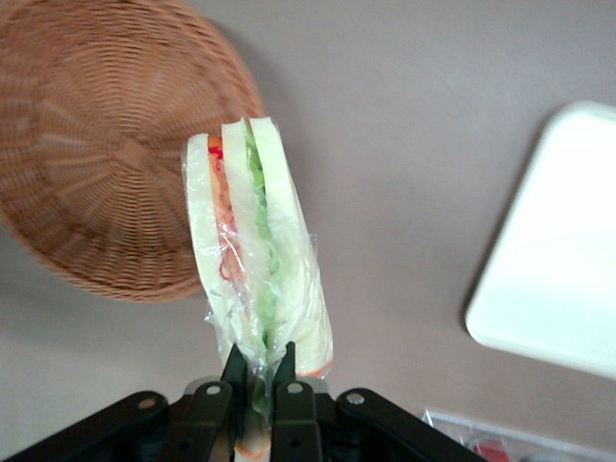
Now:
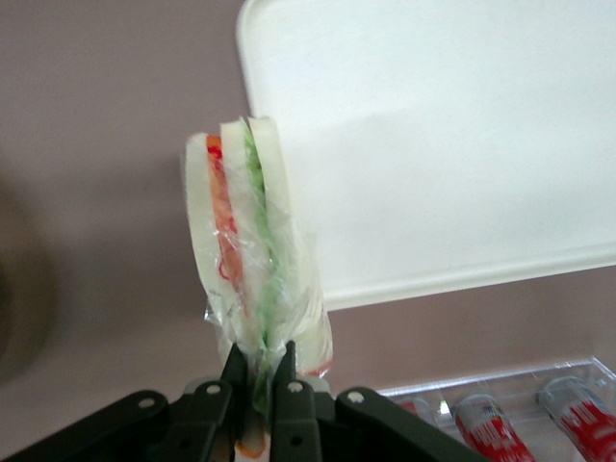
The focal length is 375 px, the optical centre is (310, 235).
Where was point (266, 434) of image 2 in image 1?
moved
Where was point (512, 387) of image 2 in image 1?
out of view
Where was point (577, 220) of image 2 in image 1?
out of view
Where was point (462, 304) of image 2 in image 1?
[580, 381]
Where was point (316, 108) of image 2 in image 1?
[563, 195]
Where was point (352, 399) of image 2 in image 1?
on the gripper
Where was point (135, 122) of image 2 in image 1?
[431, 150]
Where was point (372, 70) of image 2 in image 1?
out of view
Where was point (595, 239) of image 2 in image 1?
out of view
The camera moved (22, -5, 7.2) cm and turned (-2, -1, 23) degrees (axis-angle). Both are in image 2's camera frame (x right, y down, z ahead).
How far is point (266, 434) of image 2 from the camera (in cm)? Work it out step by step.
In image 1: it moved, so can't triangulate
Depth ≈ 12.9 cm
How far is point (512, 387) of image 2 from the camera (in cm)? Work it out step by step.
In image 1: out of view, so can't triangulate
Depth ≈ 41.1 cm
